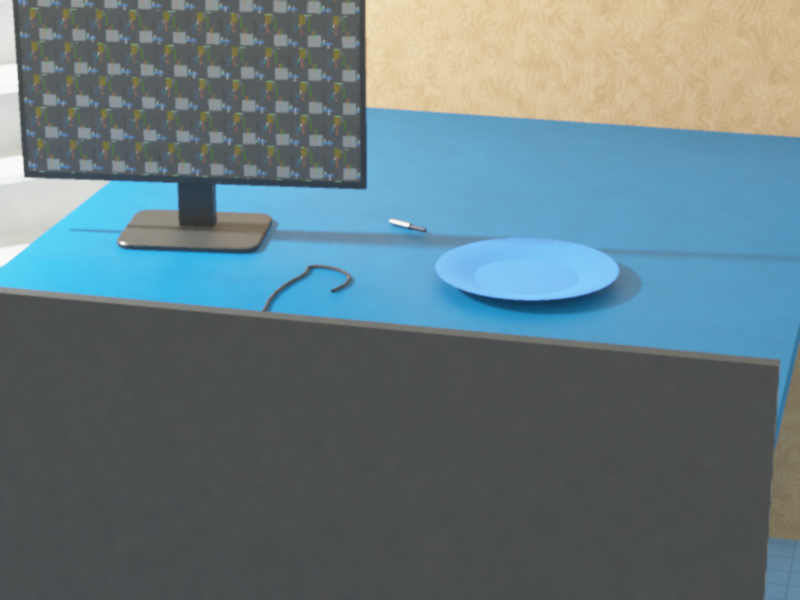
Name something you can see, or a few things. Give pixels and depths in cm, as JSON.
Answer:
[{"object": "plate", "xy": [527, 268], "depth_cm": 317.8}]

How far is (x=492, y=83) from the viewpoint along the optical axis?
3946mm

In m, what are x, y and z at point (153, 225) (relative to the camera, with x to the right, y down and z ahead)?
(-0.382, -0.116, 3.345)

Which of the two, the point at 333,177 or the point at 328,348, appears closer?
the point at 328,348

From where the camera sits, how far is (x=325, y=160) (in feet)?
10.720

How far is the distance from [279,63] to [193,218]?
0.290m

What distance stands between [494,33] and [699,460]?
5.196 feet

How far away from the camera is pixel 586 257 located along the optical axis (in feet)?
10.488

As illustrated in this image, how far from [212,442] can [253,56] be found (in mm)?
792

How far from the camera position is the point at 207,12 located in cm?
320.7

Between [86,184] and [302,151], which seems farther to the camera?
[86,184]

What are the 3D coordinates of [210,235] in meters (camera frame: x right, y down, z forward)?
(-0.290, -0.099, 3.300)

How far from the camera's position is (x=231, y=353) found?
259.3 centimetres

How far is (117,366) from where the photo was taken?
2.639 meters

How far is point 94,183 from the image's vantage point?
4647mm

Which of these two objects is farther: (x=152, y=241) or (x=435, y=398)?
(x=152, y=241)

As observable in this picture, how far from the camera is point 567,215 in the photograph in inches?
134.75

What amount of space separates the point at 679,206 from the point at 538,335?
62.1 cm
